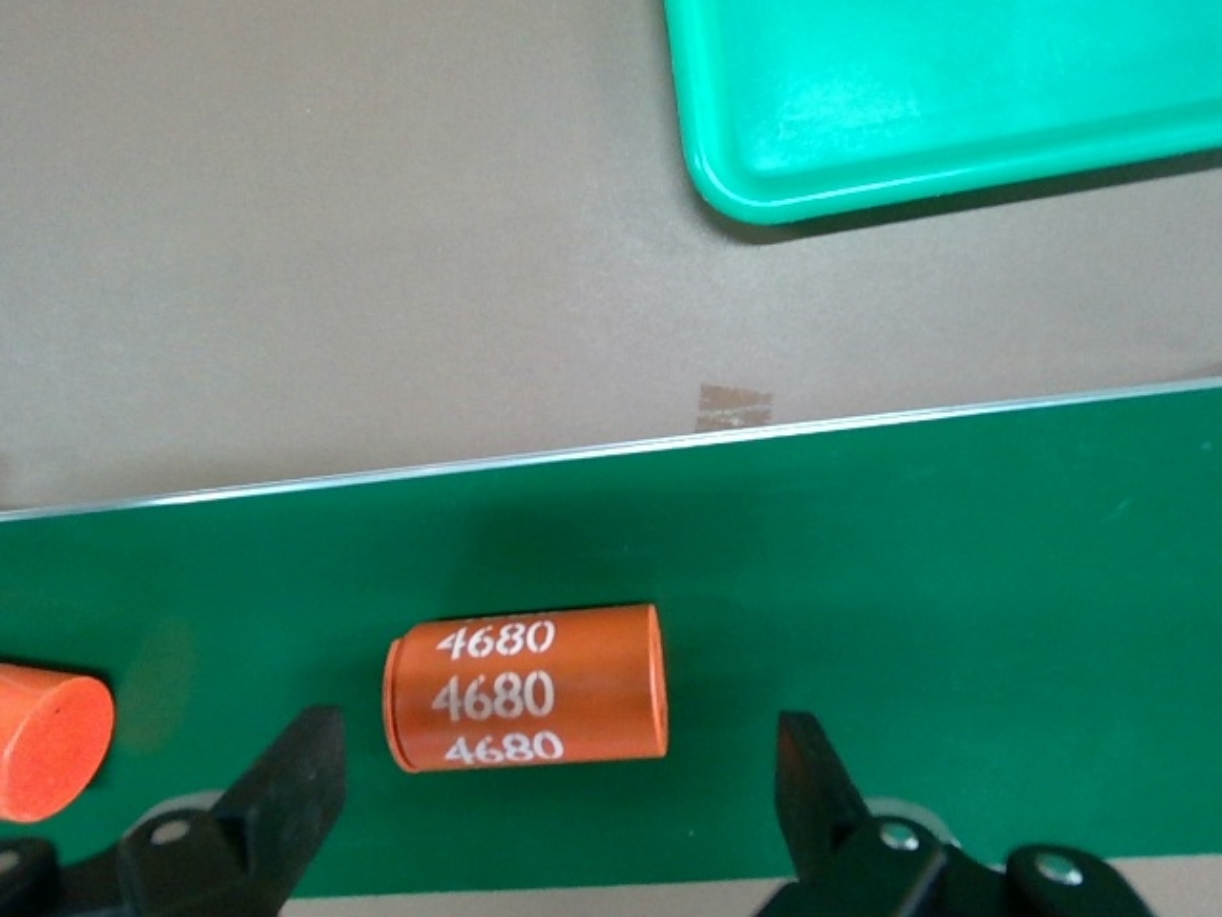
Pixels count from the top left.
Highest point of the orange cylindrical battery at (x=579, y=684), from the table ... 10.6 centimeters.
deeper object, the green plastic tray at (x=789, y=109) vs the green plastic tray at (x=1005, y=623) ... The green plastic tray at (x=789, y=109).
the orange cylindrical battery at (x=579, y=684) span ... 8.2 centimeters.
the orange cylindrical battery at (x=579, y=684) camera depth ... 21.1 centimeters.
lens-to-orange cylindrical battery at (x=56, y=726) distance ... 24.5 centimeters.
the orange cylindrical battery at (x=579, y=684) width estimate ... 4.3 centimeters.
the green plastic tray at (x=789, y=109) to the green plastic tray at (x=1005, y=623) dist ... 20.1 centimeters.
